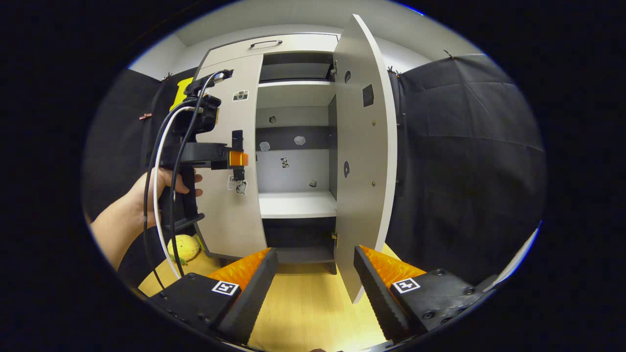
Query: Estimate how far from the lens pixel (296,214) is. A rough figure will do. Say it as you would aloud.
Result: four hundred fifty-seven millimetres
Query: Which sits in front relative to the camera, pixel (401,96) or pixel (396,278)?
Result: pixel (396,278)
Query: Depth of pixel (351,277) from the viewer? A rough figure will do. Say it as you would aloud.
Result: two hundred ninety-one millimetres
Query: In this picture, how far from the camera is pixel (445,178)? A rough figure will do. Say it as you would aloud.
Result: six hundred sixty-nine millimetres
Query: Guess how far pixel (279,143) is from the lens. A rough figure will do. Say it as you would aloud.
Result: six hundred seventy-three millimetres
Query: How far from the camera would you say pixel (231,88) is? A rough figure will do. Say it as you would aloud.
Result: three hundred twenty-two millimetres
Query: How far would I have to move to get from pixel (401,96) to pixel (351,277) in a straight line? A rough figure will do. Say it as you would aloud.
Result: one thousand two hundred fifty-nine millimetres
